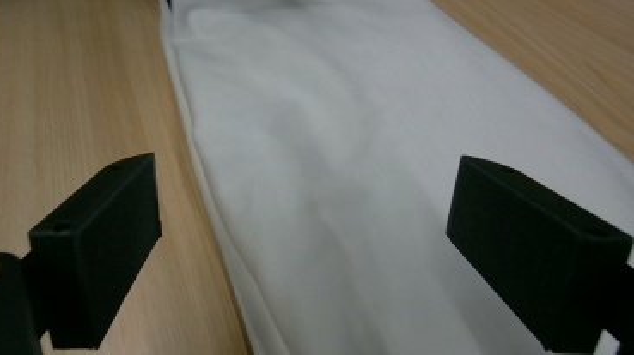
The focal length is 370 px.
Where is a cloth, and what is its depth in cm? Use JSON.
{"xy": [335, 98], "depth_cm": 21.0}
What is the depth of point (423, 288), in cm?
14.3
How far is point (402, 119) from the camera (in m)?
0.20
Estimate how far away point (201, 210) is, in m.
0.17
